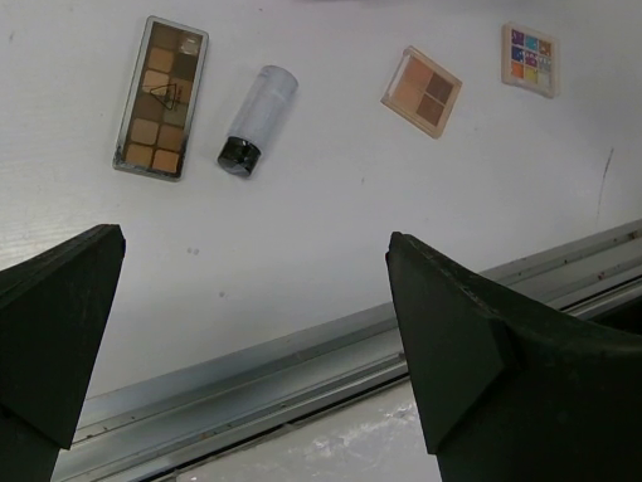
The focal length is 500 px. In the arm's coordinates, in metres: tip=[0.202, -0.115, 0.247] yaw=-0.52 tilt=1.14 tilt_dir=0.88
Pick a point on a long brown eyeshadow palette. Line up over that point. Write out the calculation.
Long brown eyeshadow palette: pixel (159, 117)
Where the gripper would land: (157, 275)
Error right in the image ≈ -0.006 m
Error up in the image ≈ 0.121 m
Image right, in the arm's axes = (cos(yaw), sin(yaw)) = (cos(-0.52), sin(-0.52)) = (0.868, -0.497)
Image up, in the arm's axes = (-sin(yaw), cos(yaw)) = (0.497, 0.868)
Move = error right * image right + error up * image up = -0.006 * (0.868, -0.497) + 0.121 * (0.497, 0.868) = (0.055, 0.108) m
New position = tip + move = (0.202, -0.115) + (0.055, 0.108) = (0.257, -0.007) m
Distance to move = sqrt(0.055^2 + 0.108^2) = 0.121 m
Lined up before the move (within 0.02 m)? 0.121 >= 0.02, so no
